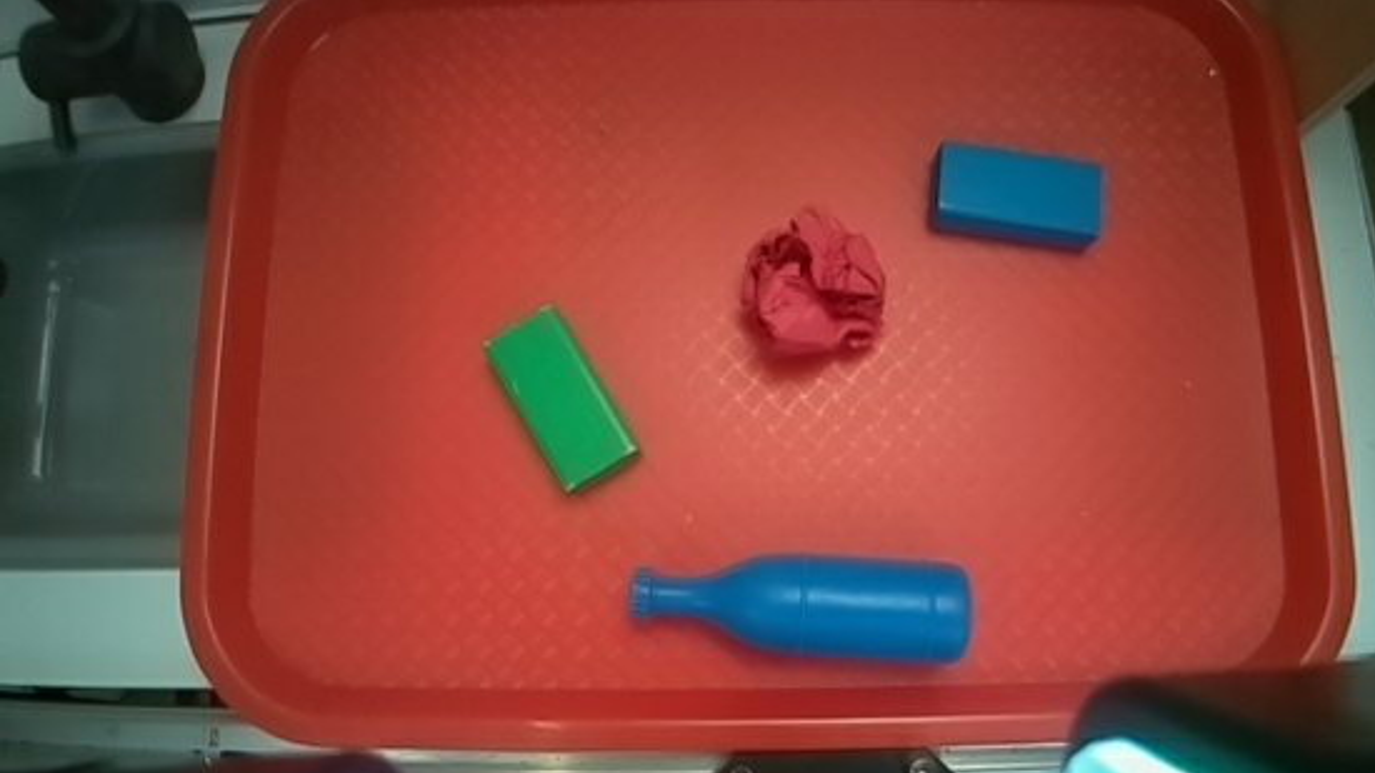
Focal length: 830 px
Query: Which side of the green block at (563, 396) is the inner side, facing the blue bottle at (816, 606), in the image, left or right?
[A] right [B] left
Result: A
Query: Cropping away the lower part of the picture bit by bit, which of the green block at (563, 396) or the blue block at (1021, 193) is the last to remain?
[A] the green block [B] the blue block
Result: B
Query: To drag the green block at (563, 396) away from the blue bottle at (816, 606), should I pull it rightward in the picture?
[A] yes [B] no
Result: B
